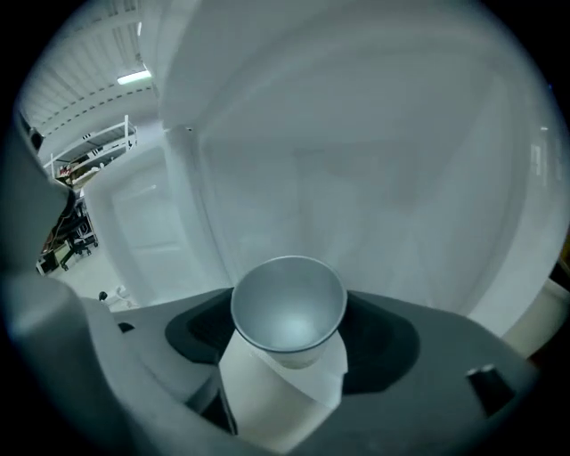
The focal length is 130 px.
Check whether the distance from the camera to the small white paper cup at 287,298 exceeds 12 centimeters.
no
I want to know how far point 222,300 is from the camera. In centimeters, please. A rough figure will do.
7 centimeters
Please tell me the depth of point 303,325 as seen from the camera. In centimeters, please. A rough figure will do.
8 centimeters
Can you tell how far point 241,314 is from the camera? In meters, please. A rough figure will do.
0.07 meters
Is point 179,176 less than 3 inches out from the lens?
no
